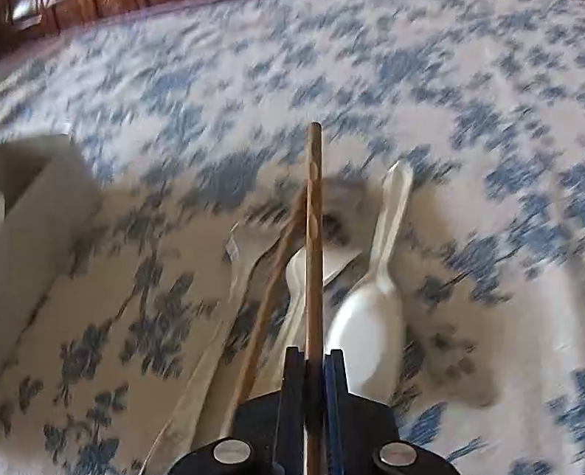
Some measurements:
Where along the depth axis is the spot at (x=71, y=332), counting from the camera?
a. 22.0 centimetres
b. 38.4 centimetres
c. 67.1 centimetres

a.

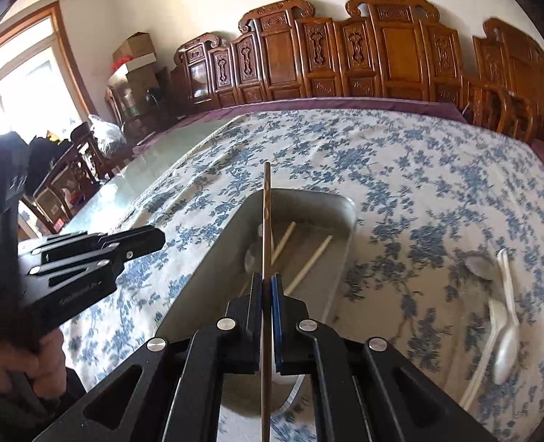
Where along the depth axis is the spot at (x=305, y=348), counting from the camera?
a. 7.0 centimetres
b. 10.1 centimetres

a.

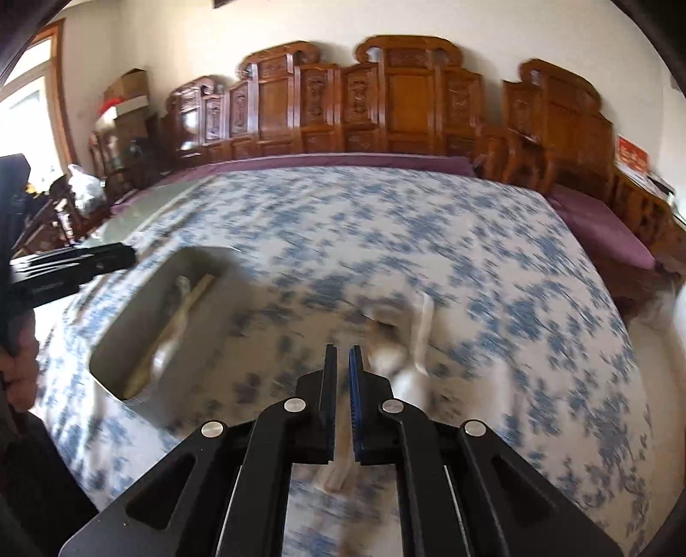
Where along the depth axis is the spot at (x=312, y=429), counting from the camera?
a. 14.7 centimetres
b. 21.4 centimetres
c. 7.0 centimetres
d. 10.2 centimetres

c.

